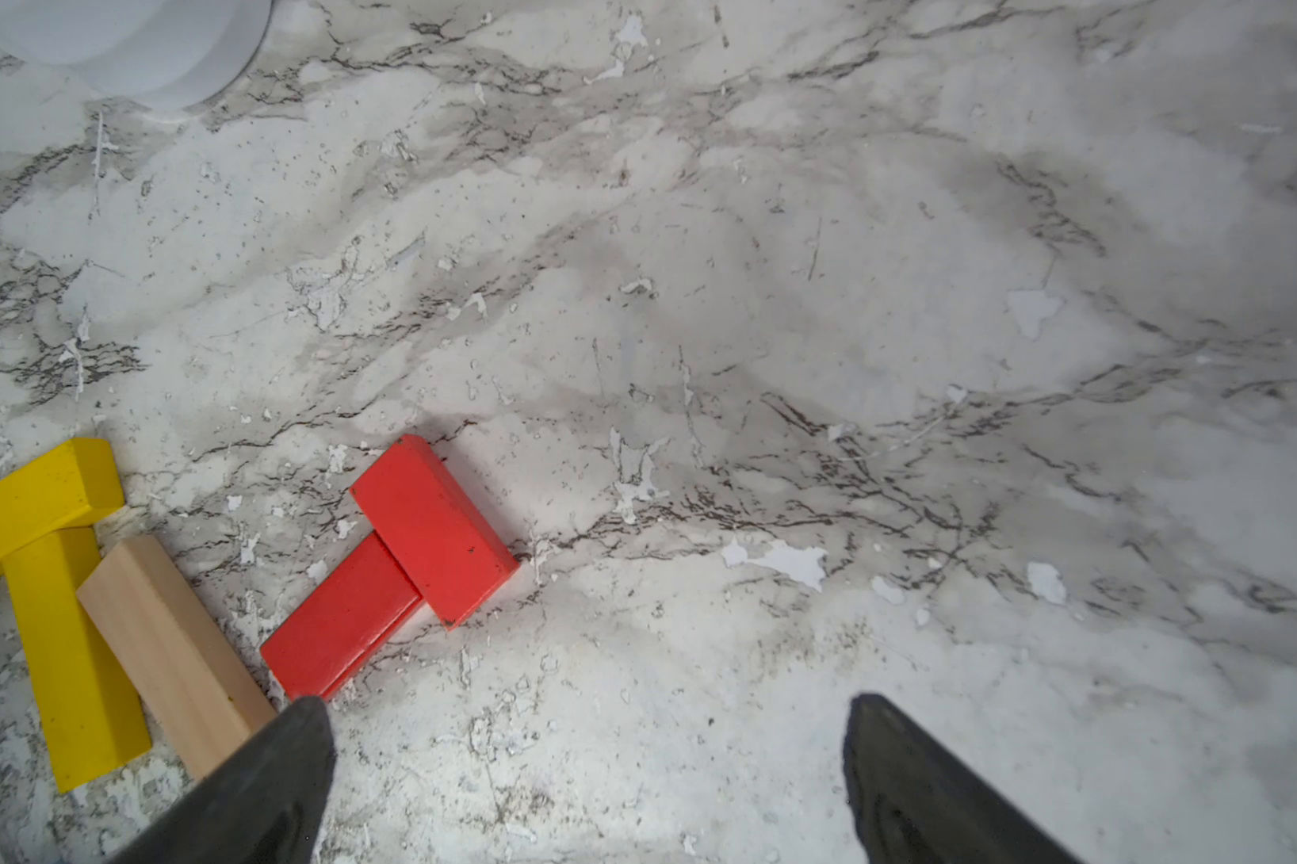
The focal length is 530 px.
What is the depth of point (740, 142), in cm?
19.3
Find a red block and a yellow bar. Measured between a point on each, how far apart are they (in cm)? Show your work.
Red block: pixel (350, 614), depth ≈ 19.1 cm
Yellow bar: pixel (59, 492), depth ≈ 21.6 cm
Difference in the image plane ≈ 13.5 cm
Depth difference = 21.6 - 19.1 = 2.5 cm
Distance = sqrt(difference in the image plane^2 + depth difference^2) = sqrt(13.5^2 + 2.5^2) = 13.7 cm
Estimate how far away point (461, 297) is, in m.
0.207
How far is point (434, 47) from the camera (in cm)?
21.8
